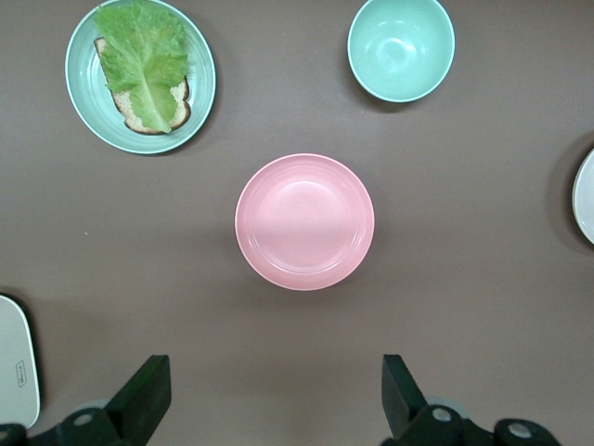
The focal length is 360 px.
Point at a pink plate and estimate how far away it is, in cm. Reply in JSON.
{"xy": [303, 214], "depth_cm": 53.0}
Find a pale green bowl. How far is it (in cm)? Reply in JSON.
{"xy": [401, 45], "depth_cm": 48.0}
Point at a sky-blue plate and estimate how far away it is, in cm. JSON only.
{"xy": [89, 93], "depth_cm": 48.3}
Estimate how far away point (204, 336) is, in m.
0.564
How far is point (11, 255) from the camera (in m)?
0.538
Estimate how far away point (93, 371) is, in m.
0.573
